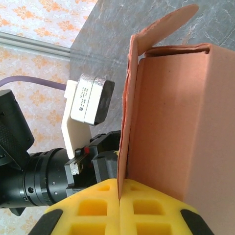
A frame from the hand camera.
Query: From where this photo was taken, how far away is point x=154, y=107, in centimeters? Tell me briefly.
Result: Estimated at 8.7 cm.
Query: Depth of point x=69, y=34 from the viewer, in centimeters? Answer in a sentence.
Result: The depth is 65.4 cm.
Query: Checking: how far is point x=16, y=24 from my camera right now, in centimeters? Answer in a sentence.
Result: Its depth is about 60.5 cm.
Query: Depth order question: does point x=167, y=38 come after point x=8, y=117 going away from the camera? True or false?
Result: True
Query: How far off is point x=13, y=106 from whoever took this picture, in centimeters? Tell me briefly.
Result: Maybe 17.9 cm.
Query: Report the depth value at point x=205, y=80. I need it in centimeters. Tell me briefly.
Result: About 7.3 cm.
